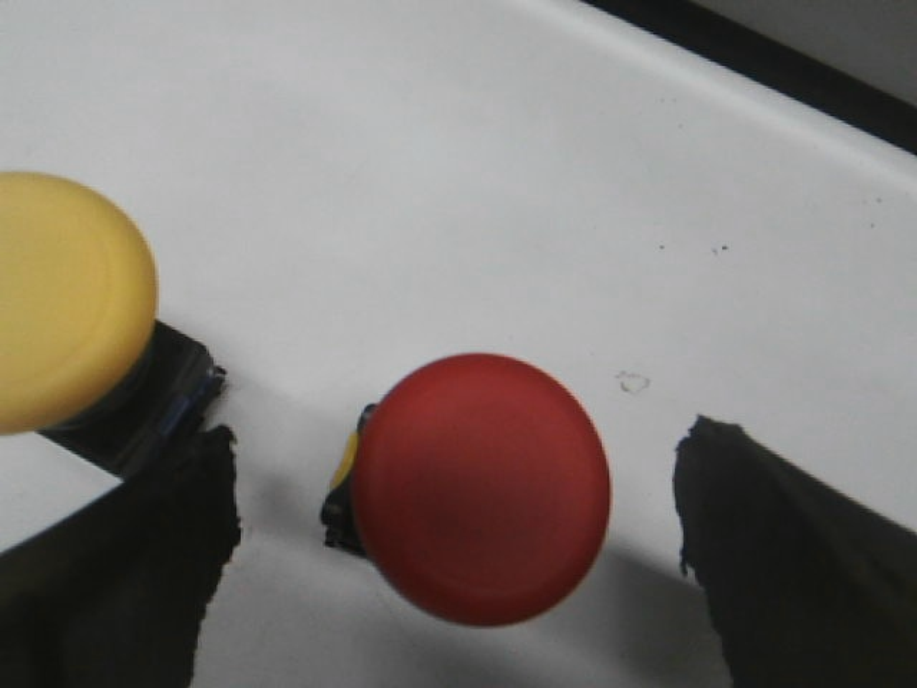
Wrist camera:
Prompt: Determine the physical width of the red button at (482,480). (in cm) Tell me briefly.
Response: Measured across, the red button at (482,480) comes to 3.8 cm.

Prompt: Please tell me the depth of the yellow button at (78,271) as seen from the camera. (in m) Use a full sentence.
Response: The yellow button at (78,271) lies at roughly 0.100 m from the camera.

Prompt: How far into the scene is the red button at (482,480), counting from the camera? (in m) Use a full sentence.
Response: The z-distance from the camera to the red button at (482,480) is 0.100 m.

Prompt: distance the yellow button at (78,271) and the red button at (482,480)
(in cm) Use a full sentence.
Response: The direct distance between the yellow button at (78,271) and the red button at (482,480) works out to 6.4 cm.

